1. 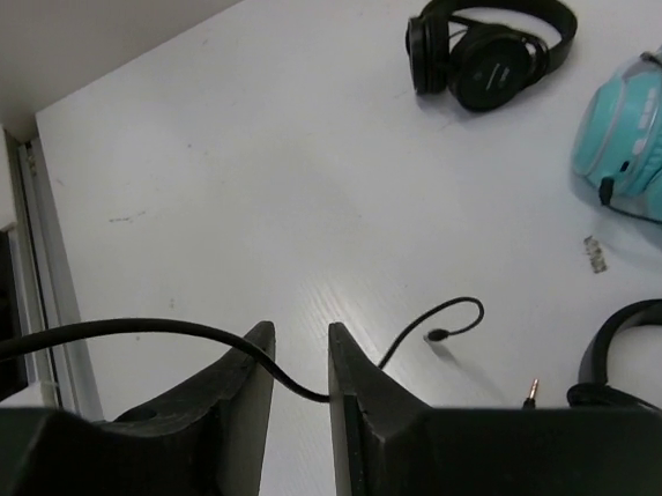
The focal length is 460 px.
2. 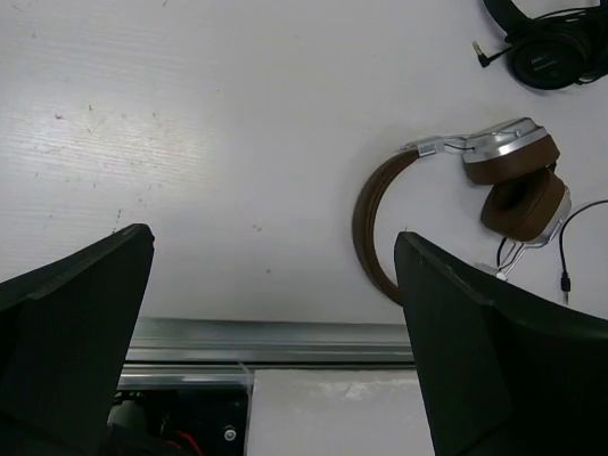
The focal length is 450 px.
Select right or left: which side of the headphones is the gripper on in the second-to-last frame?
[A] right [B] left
[B]
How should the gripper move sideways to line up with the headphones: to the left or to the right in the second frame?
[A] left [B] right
[B]
